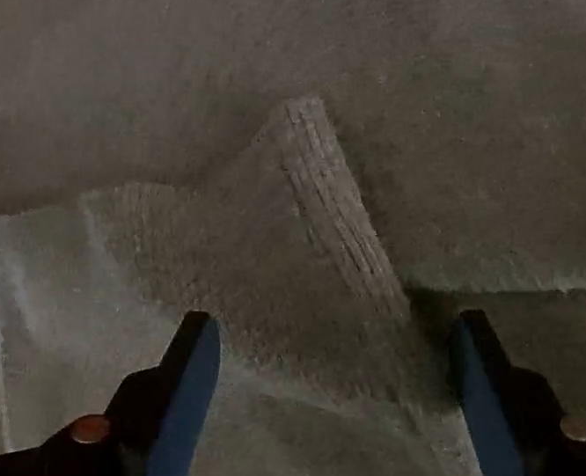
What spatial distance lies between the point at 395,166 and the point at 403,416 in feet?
0.222

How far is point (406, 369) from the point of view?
136mm

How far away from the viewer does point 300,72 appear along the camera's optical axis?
16.2cm

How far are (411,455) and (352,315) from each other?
43 mm

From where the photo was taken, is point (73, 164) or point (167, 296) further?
point (73, 164)

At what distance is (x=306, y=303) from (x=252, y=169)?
0.042m

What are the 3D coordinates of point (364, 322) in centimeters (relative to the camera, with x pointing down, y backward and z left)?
(2.2, -14.1, -1.9)

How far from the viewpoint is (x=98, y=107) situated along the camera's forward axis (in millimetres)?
216

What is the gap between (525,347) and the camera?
128 millimetres

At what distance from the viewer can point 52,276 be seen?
0.208 m

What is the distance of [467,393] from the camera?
11.4cm

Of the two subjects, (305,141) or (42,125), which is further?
(42,125)

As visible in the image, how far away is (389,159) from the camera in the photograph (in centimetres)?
14.6

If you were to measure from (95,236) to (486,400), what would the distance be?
145mm

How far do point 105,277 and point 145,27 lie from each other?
9.9 cm

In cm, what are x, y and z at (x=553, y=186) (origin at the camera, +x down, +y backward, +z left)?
(-1.2, -12.4, -6.5)

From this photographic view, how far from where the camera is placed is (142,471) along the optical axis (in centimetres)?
7.8

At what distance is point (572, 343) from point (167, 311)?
0.397 ft

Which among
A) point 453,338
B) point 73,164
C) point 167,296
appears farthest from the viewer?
point 73,164

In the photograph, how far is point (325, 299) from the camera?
0.146 meters

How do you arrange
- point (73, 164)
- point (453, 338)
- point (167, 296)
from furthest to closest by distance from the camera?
point (73, 164) → point (167, 296) → point (453, 338)

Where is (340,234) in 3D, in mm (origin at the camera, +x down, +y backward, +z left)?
(-1, -145, -13)
